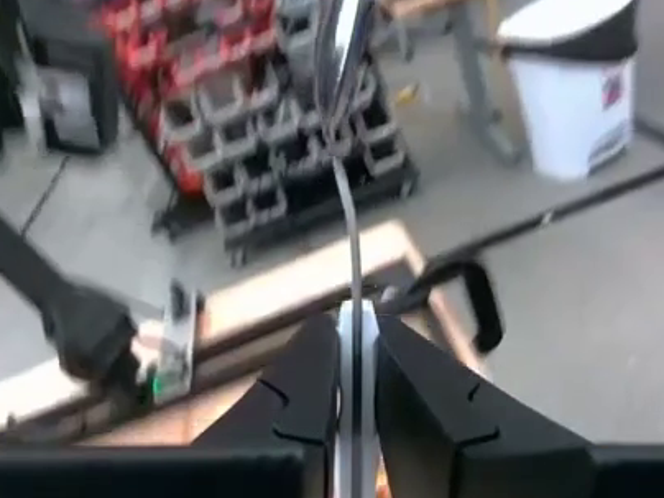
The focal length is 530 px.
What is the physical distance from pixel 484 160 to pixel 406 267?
1.830m

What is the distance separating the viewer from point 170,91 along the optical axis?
79.01 inches

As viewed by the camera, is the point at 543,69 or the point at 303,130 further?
the point at 303,130

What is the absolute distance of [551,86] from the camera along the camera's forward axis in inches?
72.39

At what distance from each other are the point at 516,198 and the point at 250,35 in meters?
1.178

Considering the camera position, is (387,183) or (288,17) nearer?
(288,17)

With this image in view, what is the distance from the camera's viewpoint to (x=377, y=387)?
0.306 ft

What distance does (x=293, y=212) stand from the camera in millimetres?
2215

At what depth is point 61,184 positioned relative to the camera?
4.117 metres

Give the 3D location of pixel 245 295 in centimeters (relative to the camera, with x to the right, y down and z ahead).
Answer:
(-12.3, 6.5, 74.6)

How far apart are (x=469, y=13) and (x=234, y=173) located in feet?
3.869

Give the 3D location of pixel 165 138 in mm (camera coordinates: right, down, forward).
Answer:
(-690, -455, 2146)

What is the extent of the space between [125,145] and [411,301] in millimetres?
2364

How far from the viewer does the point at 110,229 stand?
3.135 metres

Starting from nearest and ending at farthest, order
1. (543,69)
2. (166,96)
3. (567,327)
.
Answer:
(567,327)
(543,69)
(166,96)

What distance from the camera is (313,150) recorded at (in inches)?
85.23

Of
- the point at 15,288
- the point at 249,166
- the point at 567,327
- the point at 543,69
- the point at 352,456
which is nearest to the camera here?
the point at 352,456

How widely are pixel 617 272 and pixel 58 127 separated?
174.2cm

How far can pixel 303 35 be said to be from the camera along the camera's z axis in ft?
6.419

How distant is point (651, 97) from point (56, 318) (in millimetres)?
2507

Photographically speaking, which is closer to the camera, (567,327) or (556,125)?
(567,327)

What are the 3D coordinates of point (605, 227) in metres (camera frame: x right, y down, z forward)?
(0.910, -0.072, 1.823)

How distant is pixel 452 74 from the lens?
10.310ft
